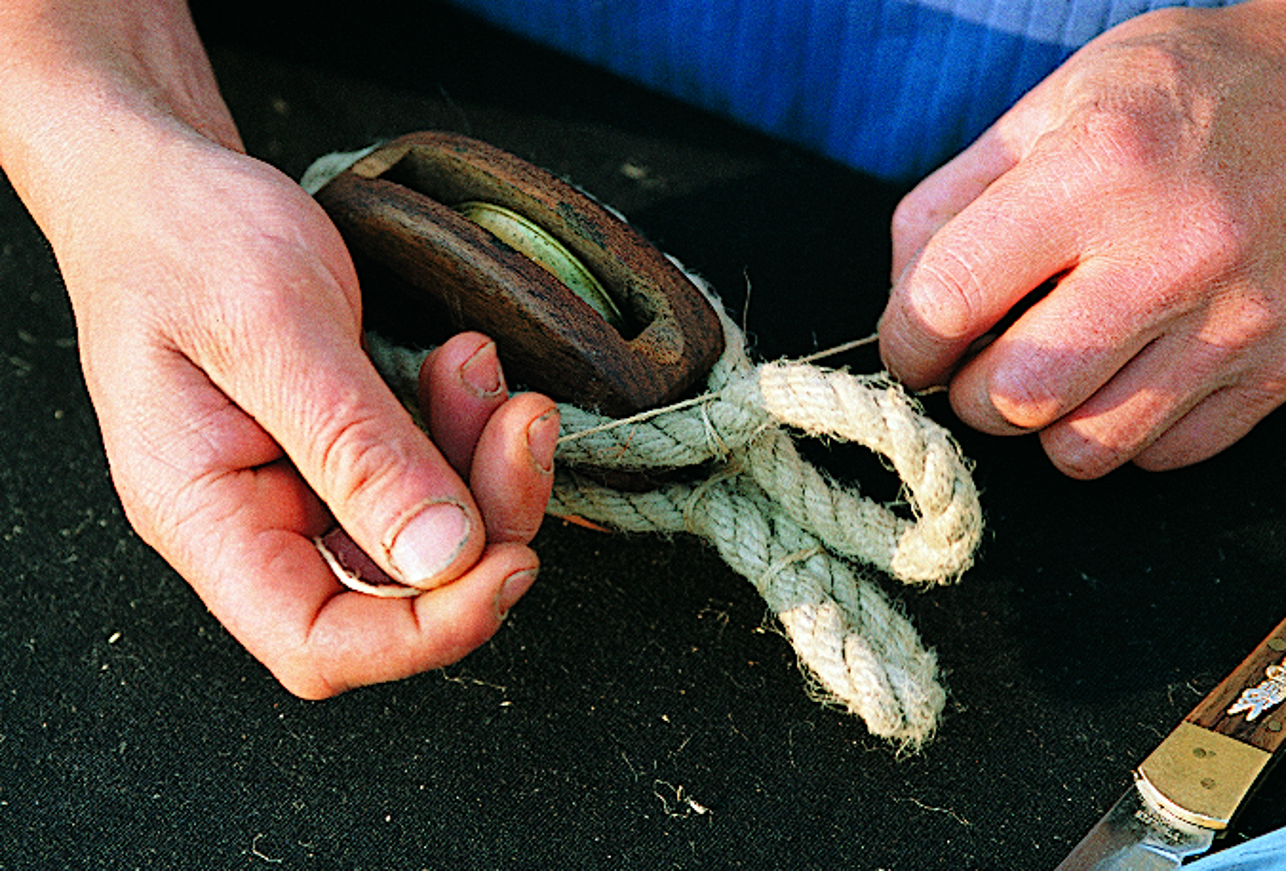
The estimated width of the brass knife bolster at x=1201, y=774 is 1.9 centimetres.
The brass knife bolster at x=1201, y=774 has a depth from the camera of 32.5 centimetres.
